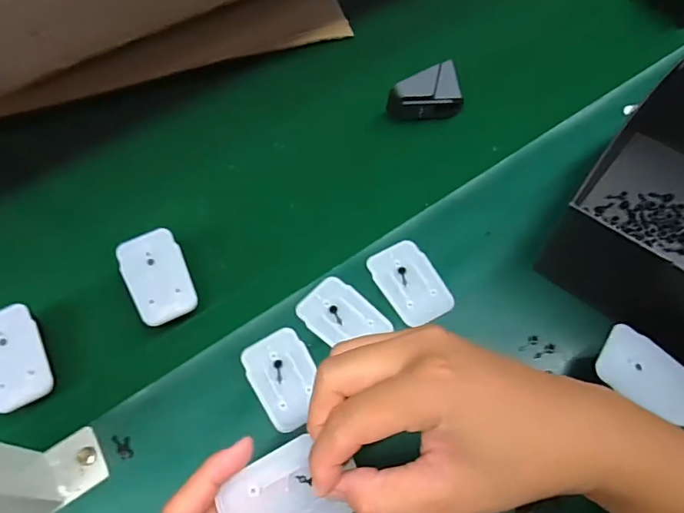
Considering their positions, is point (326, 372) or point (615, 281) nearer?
point (326, 372)

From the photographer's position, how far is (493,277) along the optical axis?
1.245 ft

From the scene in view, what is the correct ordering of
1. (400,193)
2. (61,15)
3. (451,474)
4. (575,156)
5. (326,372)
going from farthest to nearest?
1. (61,15)
2. (400,193)
3. (575,156)
4. (326,372)
5. (451,474)

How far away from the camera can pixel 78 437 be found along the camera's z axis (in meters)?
0.336

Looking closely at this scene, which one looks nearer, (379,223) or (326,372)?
(326,372)

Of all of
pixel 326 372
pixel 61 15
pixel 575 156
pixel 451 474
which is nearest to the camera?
pixel 451 474

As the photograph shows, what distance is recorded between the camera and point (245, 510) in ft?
0.782

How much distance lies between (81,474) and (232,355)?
122mm

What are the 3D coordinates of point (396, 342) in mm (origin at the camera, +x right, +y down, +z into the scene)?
(25, 40, 230)

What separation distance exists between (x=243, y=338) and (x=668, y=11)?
0.547 metres

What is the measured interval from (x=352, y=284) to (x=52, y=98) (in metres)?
0.375

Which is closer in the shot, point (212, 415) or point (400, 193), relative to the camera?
point (212, 415)

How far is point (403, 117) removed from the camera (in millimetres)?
460

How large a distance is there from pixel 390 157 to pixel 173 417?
0.289 metres

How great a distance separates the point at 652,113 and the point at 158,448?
47.0 centimetres

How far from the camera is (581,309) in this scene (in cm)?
35.9

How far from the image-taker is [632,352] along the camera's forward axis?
1.005 feet

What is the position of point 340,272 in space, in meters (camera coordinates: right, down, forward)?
(-0.001, 0.012, 0.389)

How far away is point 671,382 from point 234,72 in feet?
1.556

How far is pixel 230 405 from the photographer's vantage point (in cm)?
34.2

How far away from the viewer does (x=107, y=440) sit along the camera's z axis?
0.336m

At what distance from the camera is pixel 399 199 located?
1.456 ft

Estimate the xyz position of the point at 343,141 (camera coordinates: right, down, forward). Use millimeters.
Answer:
(1, -108, 466)
